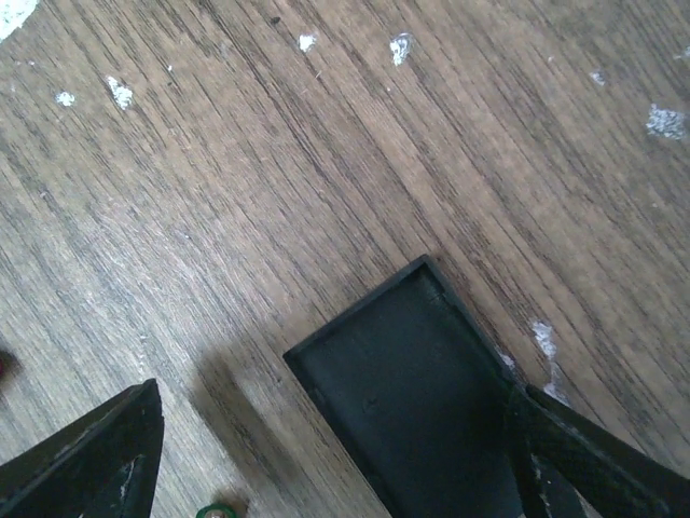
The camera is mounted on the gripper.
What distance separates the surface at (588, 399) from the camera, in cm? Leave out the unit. 9.7
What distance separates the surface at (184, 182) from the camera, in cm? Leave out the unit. 11.1
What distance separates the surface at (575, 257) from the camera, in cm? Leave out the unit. 9.7
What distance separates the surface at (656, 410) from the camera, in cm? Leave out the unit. 9.5
